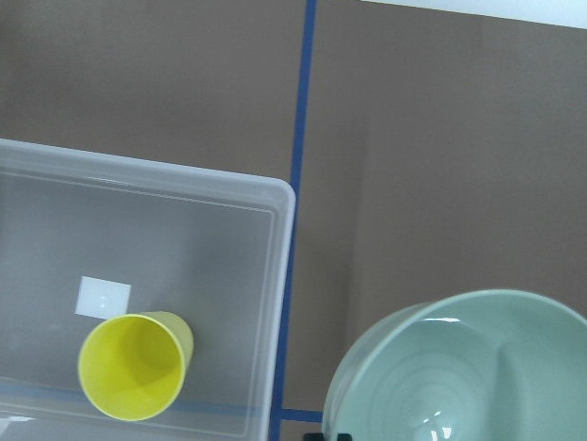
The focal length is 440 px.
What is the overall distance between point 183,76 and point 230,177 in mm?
160

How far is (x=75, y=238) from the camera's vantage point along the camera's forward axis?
407 mm

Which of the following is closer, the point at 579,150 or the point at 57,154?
the point at 57,154

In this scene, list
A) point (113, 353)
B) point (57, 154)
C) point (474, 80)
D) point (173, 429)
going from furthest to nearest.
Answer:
point (474, 80), point (173, 429), point (113, 353), point (57, 154)

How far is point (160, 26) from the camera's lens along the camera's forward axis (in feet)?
1.38

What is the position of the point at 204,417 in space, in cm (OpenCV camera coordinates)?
(-8.2, 18.1, 40.2)

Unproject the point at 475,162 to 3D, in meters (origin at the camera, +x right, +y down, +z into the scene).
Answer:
(0.176, -0.056, 0.424)

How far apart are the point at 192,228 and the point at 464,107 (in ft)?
0.94

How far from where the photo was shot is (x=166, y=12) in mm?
423

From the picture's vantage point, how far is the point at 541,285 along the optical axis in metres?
0.42

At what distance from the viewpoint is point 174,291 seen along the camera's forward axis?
407mm

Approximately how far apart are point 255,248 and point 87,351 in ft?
0.53

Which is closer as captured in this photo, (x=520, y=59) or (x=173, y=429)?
(x=173, y=429)

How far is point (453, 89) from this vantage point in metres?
0.43

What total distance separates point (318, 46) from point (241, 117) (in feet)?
0.34

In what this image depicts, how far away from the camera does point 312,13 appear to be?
0.43 meters

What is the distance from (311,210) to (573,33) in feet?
1.04

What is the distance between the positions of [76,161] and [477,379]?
1.038 feet

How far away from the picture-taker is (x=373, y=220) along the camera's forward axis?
1.367 ft

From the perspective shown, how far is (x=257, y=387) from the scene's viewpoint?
15.88 inches

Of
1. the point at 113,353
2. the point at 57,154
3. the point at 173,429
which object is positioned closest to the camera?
the point at 57,154

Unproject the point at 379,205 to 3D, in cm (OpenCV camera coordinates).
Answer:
(8.2, -1.4, 41.8)
